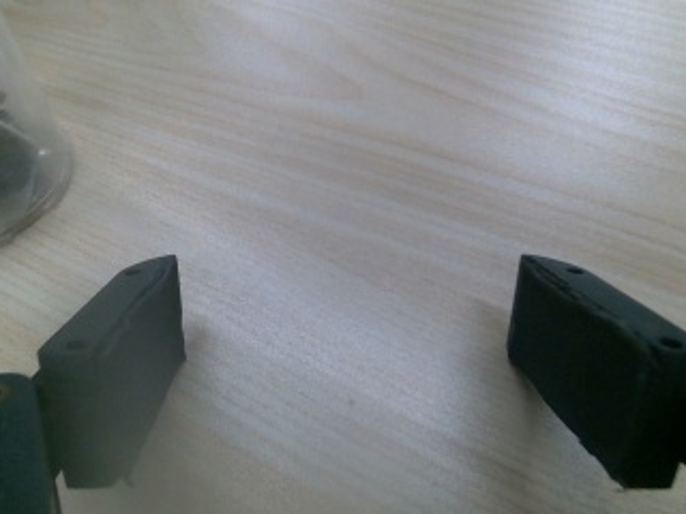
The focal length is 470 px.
Which one is more distant from the lens: point (x=560, y=266) or point (x=468, y=358)?
point (x=468, y=358)

What distance is point (x=243, y=232) from the camera at in millimetres? Leave out the unit.
125

How far is point (x=468, y=358) from point (x=106, y=106) in millimetres? Leave out the unit.
134

So which is further, point (x=337, y=258) or point (x=106, y=106)?
point (x=106, y=106)

What's the depth to point (x=18, y=339) in millimetres? Leave out the unit.
108

What's the range from the camera to point (x=61, y=290) in millimetres? Leave out the unit.
115

Calculate the distance from point (x=243, y=232) to point (x=560, y=266). Measure in millimetres. Leave out the unit.
77

